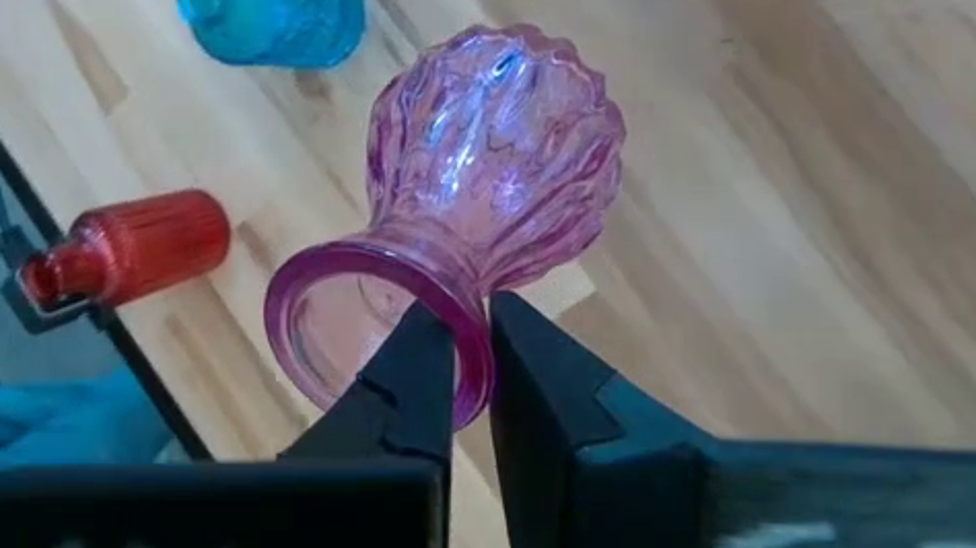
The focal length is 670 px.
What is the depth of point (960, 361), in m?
0.307
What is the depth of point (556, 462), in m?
0.064
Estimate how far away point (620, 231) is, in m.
0.356
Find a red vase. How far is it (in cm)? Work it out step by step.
Position in the image: (147, 242)
Edges: (25, 287), (223, 214)
Apparent span = √((223 - 25)² + (287 - 214)²) = 211 px
Physical span ≈ 12.8 cm
Distance = focal length · physical span / apparent span = 670 · 12.8 / 211 = 40.6 cm
